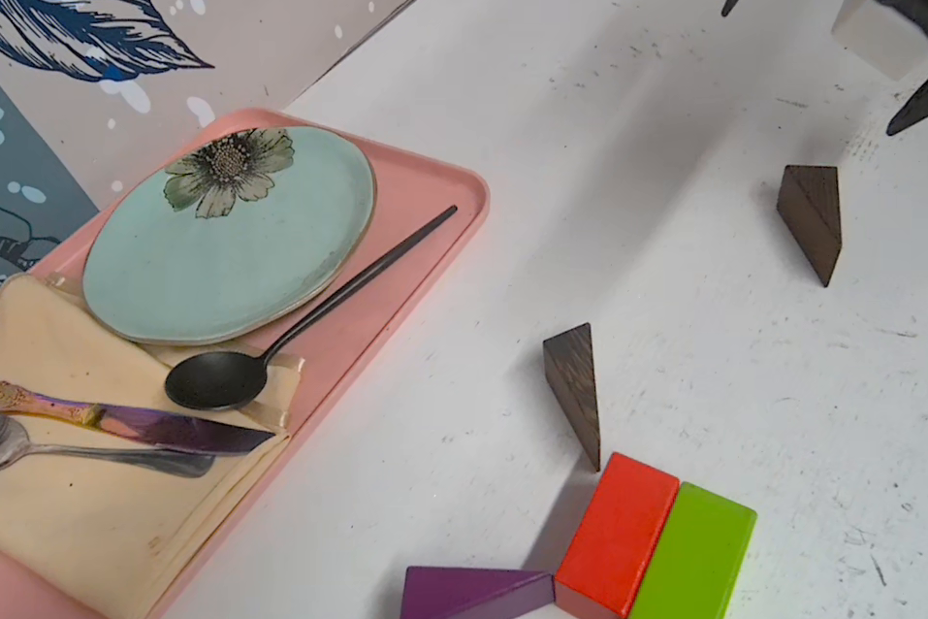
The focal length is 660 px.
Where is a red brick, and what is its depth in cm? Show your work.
Pixel: (618, 542)
Opposite edges: (578, 528), (651, 559)
Size in pixels = √((651 − 578)² + (559 − 528)²) = 79 px
True size ≈ 2.9 cm
Distance = focal length × true size ÷ size in pixels = 660 × 2.9 ÷ 79 = 24.2 cm
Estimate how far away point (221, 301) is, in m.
0.404
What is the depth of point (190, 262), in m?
0.435
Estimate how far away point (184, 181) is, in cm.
48.7
